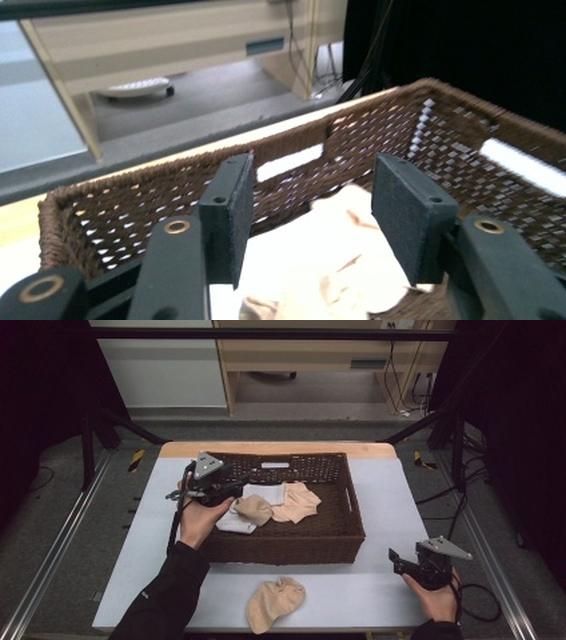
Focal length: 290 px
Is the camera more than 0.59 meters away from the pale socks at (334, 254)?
No

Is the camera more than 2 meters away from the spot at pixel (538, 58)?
No

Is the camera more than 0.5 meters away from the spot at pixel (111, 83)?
Yes

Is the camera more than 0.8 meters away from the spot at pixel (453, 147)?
No

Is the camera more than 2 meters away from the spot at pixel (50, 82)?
No

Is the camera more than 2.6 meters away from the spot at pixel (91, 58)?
No

